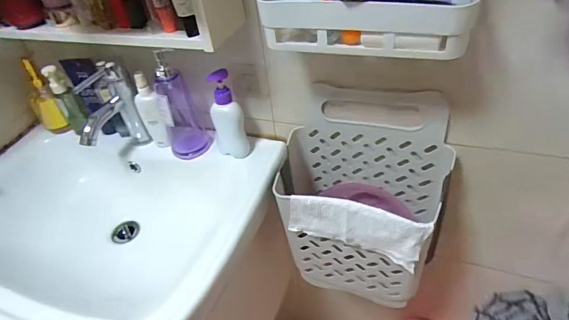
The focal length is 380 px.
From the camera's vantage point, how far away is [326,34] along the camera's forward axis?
44.3 centimetres

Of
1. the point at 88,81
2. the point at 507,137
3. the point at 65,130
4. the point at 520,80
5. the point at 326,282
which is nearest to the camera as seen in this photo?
the point at 520,80

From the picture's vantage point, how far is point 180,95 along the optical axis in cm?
65.9

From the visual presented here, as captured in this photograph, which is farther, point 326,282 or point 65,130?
point 65,130

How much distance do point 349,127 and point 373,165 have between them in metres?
0.084

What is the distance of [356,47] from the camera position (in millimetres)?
451

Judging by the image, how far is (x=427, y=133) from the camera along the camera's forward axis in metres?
0.595

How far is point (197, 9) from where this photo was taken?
467 mm

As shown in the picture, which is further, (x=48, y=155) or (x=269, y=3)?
(x=48, y=155)

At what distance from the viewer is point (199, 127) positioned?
2.325 feet

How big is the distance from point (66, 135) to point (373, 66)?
2.212ft

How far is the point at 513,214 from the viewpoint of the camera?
661mm

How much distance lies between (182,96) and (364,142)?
0.325 metres

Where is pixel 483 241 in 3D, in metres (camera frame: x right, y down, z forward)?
(0.364, 0.150, 0.719)

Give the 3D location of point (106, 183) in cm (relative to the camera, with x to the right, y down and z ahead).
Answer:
(-38.8, 5.0, 80.9)

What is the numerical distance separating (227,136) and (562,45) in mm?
486

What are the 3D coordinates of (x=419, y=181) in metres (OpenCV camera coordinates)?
(0.228, 0.037, 0.659)

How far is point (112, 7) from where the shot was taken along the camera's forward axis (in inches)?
20.85

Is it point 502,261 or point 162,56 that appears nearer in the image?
point 162,56

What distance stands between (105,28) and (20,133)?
479 mm

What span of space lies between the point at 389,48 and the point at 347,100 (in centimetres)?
18.8

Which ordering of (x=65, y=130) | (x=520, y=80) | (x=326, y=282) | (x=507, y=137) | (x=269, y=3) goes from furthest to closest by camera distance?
(x=65, y=130)
(x=326, y=282)
(x=507, y=137)
(x=520, y=80)
(x=269, y=3)

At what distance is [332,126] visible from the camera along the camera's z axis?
0.651 meters
